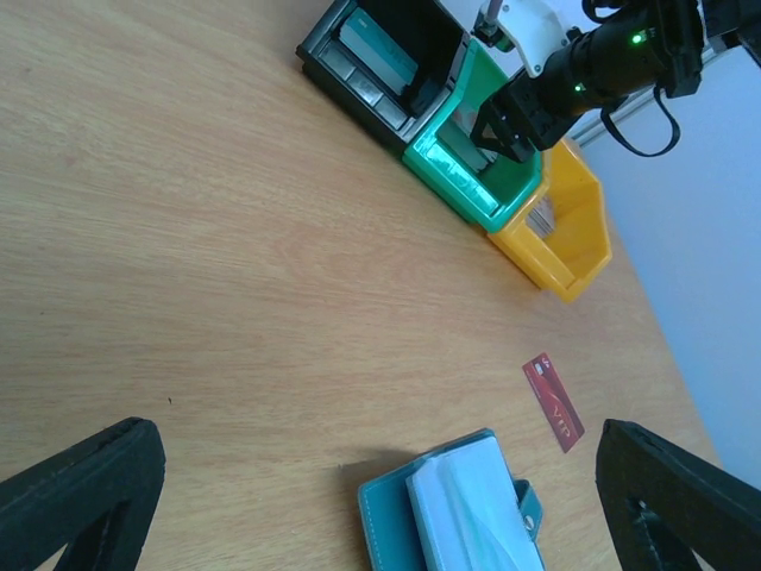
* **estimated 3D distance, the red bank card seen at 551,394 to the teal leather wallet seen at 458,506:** 190 mm
